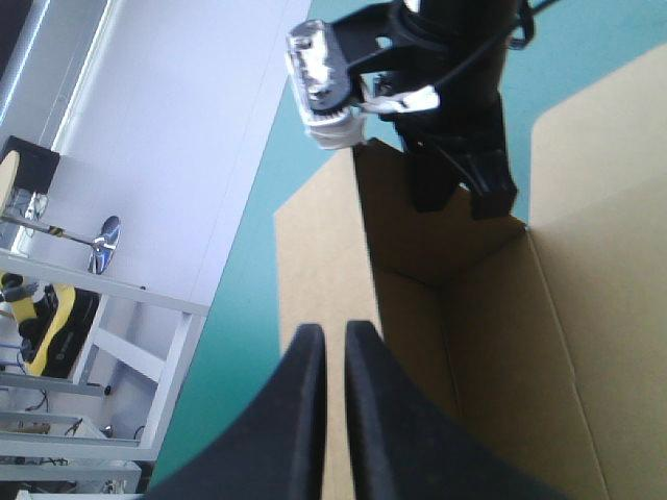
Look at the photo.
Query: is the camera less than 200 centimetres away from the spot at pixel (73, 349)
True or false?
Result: False
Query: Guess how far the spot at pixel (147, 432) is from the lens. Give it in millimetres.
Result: Estimated at 2242 millimetres.
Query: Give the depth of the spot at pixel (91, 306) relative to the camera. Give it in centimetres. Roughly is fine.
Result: The spot at pixel (91, 306) sits about 324 centimetres away.
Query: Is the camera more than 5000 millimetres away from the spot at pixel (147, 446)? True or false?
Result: False
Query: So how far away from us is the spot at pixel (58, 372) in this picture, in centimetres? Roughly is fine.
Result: The spot at pixel (58, 372) sits about 323 centimetres away.
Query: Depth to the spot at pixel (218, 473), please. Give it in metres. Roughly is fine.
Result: Roughly 0.06 metres from the viewpoint.
